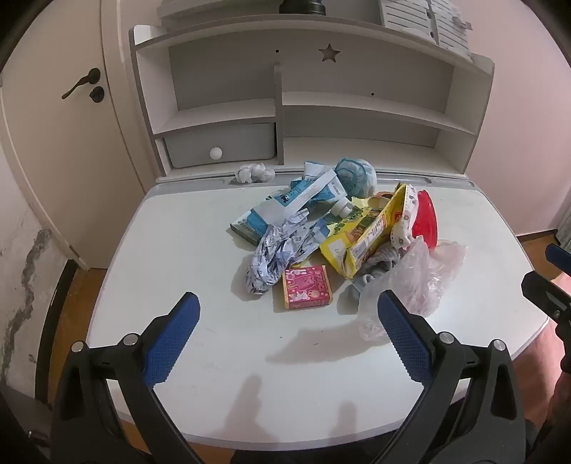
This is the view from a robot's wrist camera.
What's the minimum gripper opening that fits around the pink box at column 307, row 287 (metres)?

0.051 m, roughly.

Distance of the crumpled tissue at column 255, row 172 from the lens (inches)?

It's about 14.9 in away.

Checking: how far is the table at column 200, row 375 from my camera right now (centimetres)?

It's roughly 17.7 cm from the lens.

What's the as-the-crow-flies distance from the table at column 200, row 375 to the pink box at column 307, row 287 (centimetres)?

Roughly 15.0 cm.

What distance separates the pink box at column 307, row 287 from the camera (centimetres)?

Maybe 22.9 cm.

